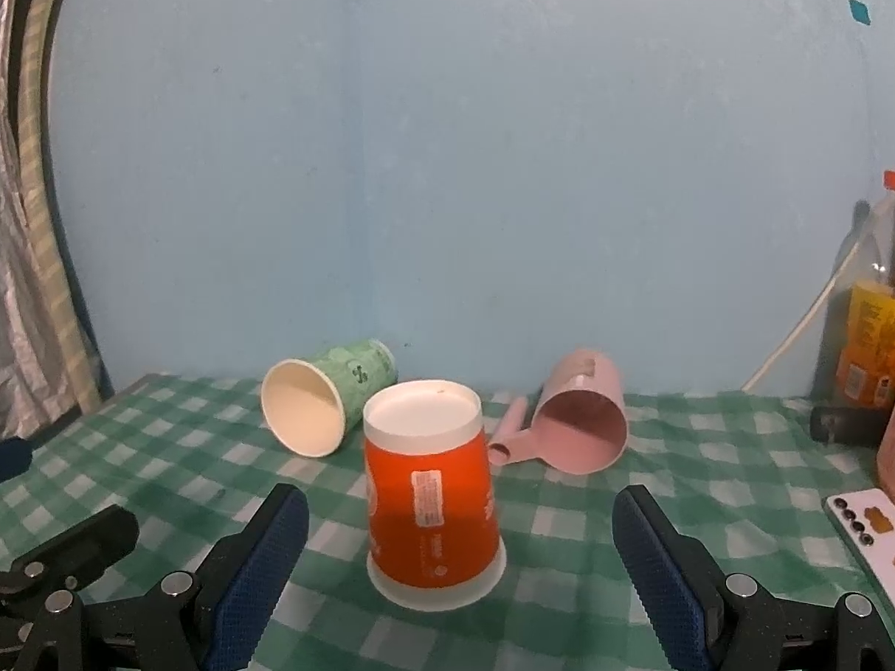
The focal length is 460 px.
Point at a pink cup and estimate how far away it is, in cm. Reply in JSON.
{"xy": [581, 419], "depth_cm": 38.3}
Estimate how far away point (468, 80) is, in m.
0.36
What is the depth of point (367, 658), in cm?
20.0
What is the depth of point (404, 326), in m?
0.48
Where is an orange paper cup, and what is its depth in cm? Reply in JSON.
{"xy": [433, 496], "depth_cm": 20.6}
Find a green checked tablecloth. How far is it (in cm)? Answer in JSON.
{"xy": [555, 669], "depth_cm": 18.9}
